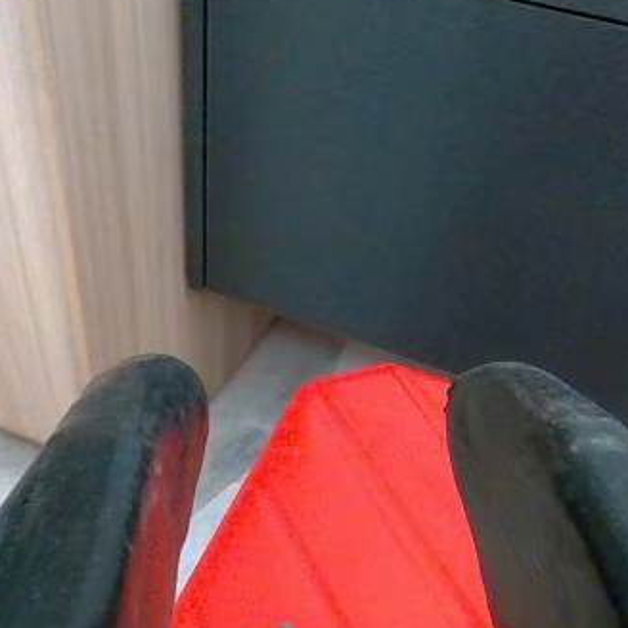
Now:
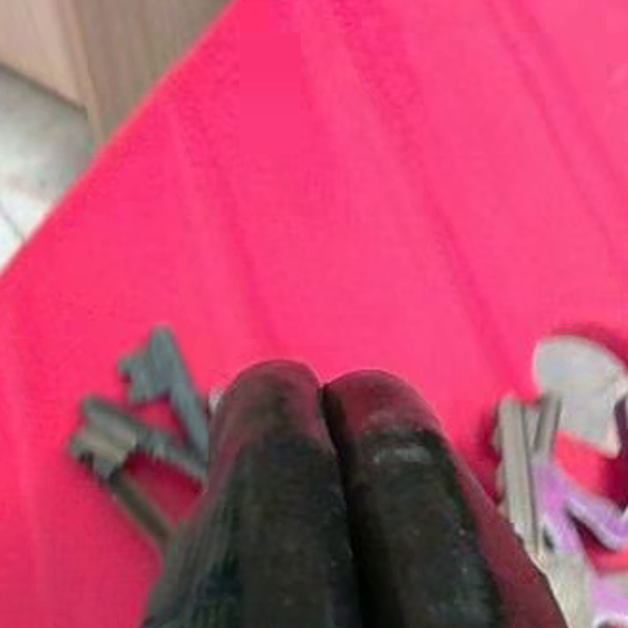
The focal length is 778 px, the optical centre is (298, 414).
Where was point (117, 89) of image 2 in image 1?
hidden
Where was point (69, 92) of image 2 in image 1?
hidden
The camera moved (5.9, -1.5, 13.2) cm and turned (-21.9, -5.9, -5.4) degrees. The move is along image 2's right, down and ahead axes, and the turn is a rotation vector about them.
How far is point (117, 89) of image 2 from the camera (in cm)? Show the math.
In image 1: hidden, so can't triangulate
Depth ≈ 63.5 cm
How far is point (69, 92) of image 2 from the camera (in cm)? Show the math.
In image 1: hidden, so can't triangulate
Depth ≈ 63.5 cm
